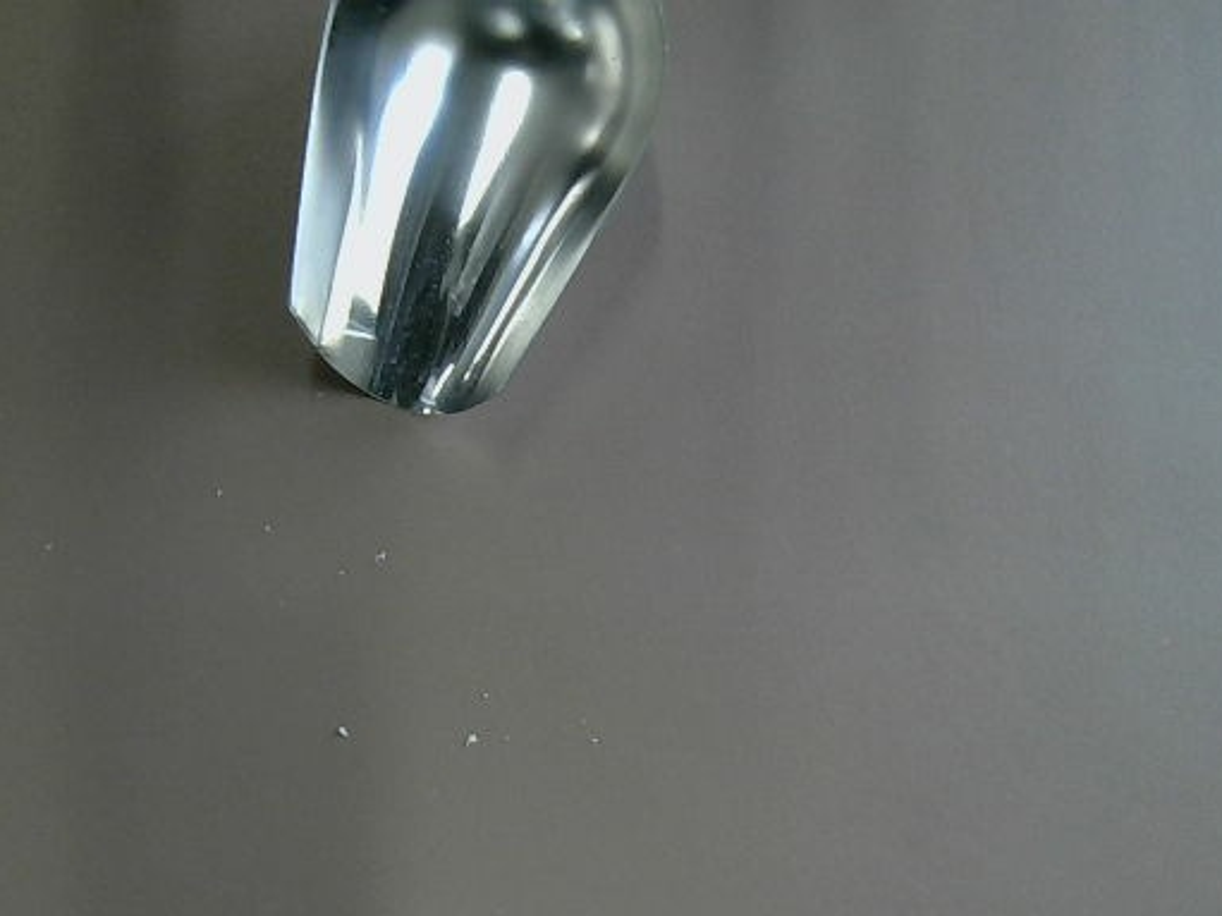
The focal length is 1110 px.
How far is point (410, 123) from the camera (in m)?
0.324
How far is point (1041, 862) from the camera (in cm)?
34.8
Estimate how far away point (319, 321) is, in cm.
32.8
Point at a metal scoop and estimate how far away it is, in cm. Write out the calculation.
Pixel: (479, 130)
Edges: (305, 178), (604, 213)
Size in pixels = sqrt((604 - 305)**2 + (213 - 178)**2) = 301 px
Real size ~ 8.7 cm
Depth = focal length * real size / size in pixels = 1110 * 8.7 / 301 = 32.1 cm
